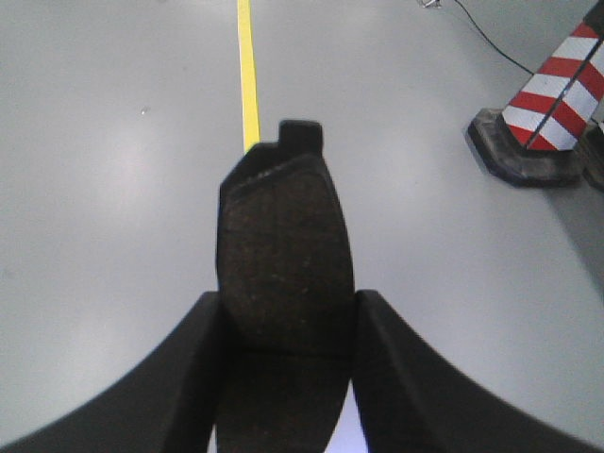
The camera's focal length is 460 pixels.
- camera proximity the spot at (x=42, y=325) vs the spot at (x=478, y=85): the spot at (x=42, y=325)
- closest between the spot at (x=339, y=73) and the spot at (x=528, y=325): the spot at (x=528, y=325)
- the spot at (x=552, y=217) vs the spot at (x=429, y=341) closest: the spot at (x=429, y=341)
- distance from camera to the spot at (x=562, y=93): 4.8 ft
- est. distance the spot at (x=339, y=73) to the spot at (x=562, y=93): 2.7 ft
